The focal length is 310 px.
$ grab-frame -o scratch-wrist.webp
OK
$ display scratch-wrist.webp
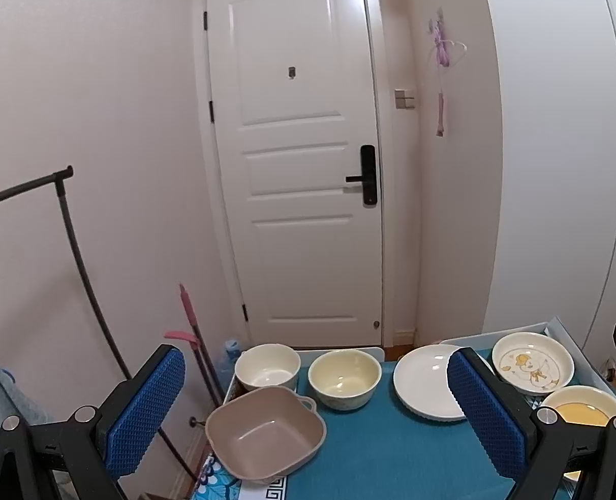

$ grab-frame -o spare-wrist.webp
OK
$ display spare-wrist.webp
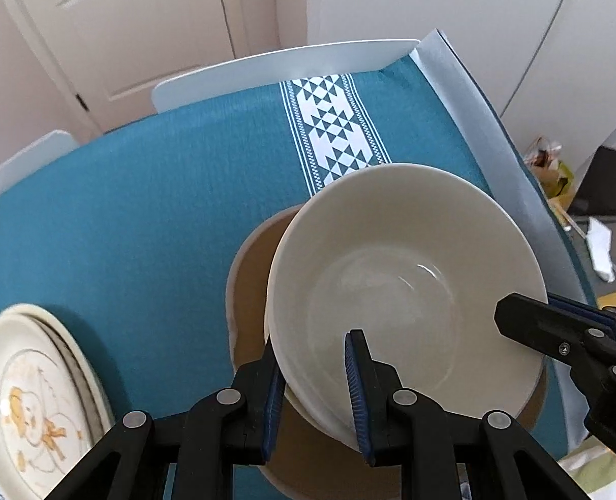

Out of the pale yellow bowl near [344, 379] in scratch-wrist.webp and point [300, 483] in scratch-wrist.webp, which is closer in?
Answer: point [300, 483] in scratch-wrist.webp
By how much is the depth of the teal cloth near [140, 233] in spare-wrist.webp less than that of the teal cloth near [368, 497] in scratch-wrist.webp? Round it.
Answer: 0.06 m
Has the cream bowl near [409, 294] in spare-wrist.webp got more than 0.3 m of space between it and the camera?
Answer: no
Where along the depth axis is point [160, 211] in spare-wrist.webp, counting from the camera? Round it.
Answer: 0.23 m
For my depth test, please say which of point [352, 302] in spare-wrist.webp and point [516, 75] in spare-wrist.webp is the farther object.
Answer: point [516, 75] in spare-wrist.webp
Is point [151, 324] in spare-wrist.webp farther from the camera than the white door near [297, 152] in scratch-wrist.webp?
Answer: no
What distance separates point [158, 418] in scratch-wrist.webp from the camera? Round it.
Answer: 0.08 m
